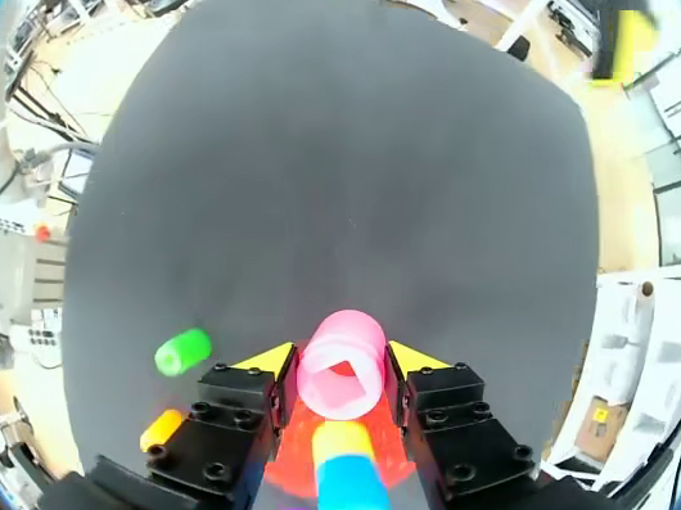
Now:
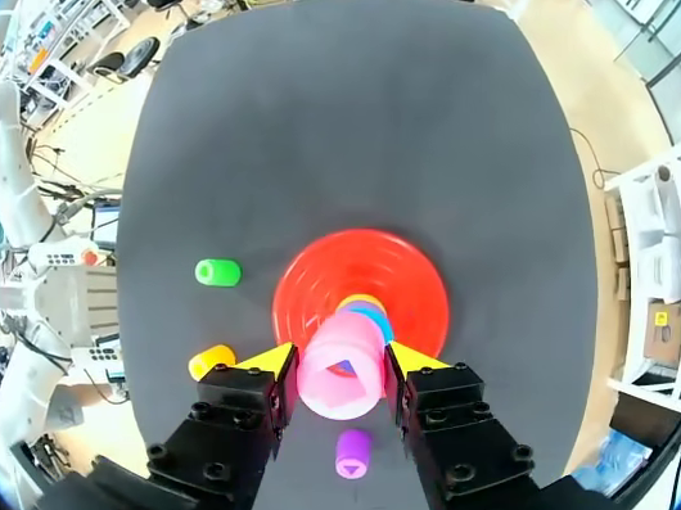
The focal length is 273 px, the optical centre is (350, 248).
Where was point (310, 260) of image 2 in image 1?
hidden
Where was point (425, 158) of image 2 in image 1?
[464, 276]
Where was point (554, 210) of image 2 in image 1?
[559, 351]
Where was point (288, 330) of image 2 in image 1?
hidden
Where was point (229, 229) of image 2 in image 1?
[204, 290]
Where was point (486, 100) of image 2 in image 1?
[542, 216]
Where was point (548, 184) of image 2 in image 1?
[563, 324]
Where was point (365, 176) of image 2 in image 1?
[391, 281]
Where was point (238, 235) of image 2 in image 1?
[214, 303]
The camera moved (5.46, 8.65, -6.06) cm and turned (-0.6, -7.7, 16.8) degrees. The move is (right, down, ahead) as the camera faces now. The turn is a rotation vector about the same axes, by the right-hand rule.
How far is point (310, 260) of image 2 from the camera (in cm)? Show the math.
In image 1: hidden, so can't triangulate
Depth ≈ 25.4 cm
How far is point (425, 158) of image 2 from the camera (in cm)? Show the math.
In image 1: (464, 276)
Lens distortion: too large to triangulate
Depth ≈ 27.9 cm
